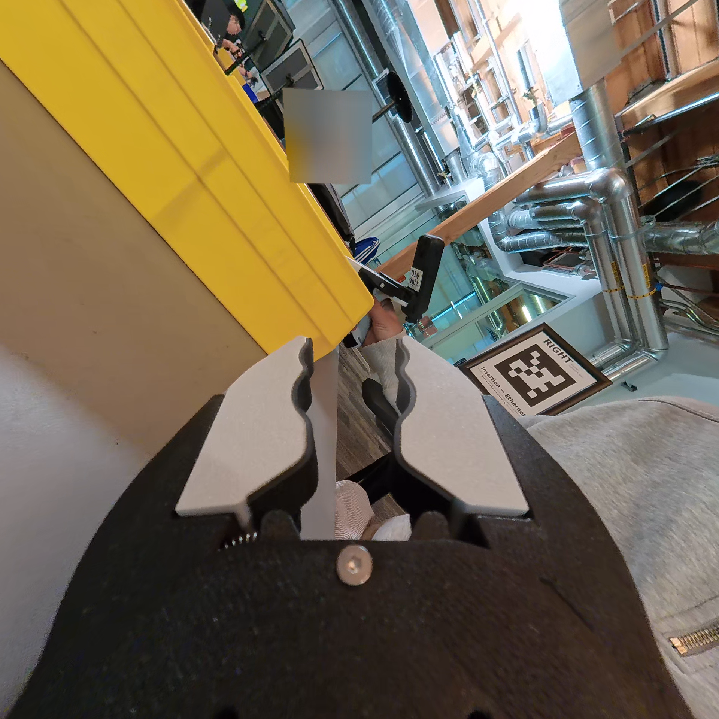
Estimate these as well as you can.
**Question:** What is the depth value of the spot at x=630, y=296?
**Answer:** Around 2.43 m

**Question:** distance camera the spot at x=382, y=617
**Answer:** Around 0.04 m

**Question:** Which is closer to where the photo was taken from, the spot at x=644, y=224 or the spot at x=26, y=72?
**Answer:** The spot at x=26, y=72

